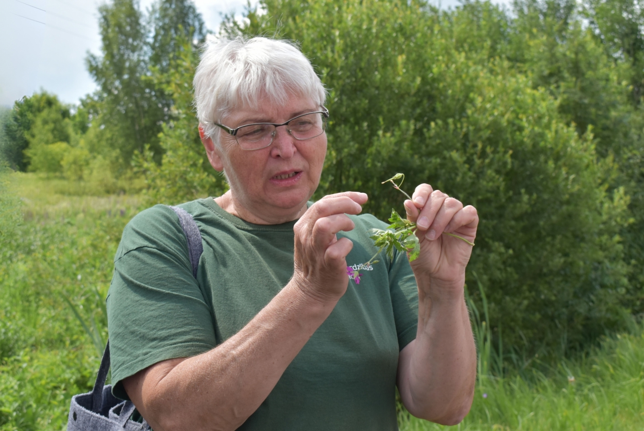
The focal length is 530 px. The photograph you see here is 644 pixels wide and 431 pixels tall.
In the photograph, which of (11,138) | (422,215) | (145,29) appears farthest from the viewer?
(145,29)

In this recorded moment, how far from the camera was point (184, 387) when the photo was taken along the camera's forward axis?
143 cm

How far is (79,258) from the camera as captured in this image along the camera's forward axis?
21.7 feet

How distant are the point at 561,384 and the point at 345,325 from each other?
3.71m

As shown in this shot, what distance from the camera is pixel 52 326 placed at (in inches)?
202

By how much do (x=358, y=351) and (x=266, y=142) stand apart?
786 mm

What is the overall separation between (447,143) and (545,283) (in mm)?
1781

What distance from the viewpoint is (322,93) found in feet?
6.88

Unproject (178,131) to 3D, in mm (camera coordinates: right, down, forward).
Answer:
(-1306, -764, 4824)

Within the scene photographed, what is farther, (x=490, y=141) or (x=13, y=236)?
(x=490, y=141)

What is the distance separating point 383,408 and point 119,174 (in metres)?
24.5

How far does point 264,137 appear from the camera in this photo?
1881 mm

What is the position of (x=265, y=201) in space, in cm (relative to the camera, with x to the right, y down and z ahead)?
(-20, -5, 189)

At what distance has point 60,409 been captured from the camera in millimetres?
3623

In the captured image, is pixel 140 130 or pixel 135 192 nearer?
pixel 135 192

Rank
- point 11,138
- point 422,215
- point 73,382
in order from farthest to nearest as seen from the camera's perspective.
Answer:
1. point 73,382
2. point 422,215
3. point 11,138

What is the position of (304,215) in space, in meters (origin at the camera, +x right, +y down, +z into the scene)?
(-0.05, 0.00, 1.45)

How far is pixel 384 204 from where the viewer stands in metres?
4.51

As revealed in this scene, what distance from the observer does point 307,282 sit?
1434mm

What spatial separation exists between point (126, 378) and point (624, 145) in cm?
837

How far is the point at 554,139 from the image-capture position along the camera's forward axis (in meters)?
5.27

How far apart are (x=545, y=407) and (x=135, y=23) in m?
27.6

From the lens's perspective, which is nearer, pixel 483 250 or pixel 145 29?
pixel 483 250
